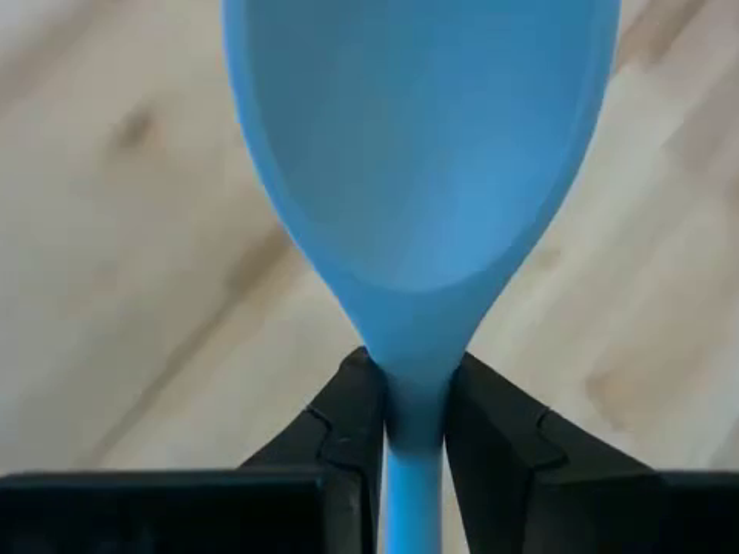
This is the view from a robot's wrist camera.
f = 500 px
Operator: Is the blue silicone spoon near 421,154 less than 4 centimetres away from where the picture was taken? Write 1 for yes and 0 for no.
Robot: 0
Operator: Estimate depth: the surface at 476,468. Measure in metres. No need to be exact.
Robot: 0.08 metres
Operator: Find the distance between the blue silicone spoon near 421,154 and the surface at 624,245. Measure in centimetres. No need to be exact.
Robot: 19 centimetres
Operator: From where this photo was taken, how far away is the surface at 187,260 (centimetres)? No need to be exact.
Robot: 18 centimetres
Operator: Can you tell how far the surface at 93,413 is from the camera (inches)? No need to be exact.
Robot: 7 inches
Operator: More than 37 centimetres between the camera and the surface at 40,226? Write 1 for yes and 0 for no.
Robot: 0
